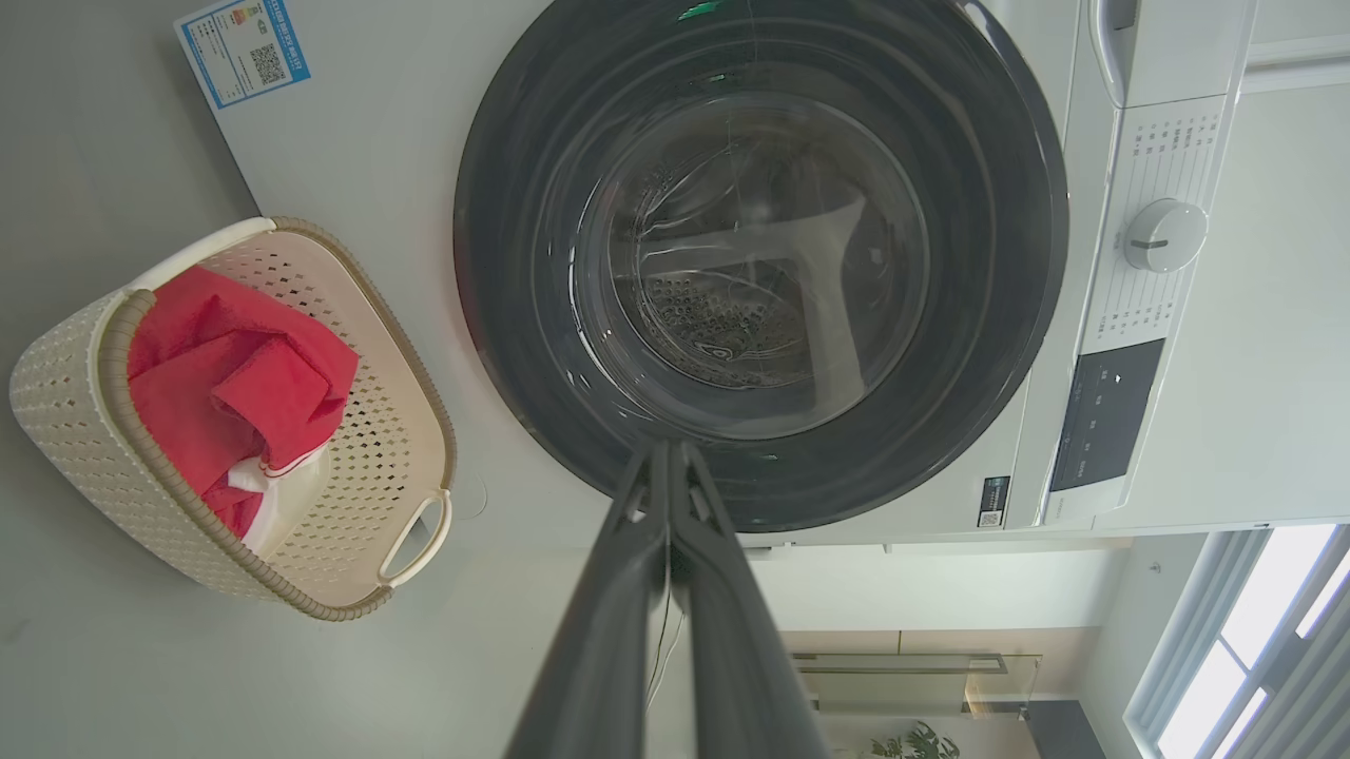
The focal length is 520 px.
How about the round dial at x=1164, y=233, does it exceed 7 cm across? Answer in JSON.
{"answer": false}
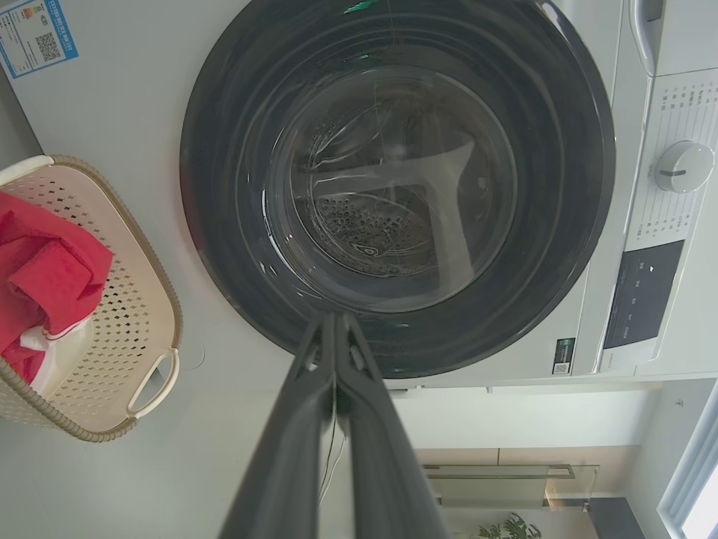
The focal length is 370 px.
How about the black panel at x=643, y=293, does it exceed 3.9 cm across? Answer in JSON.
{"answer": true}
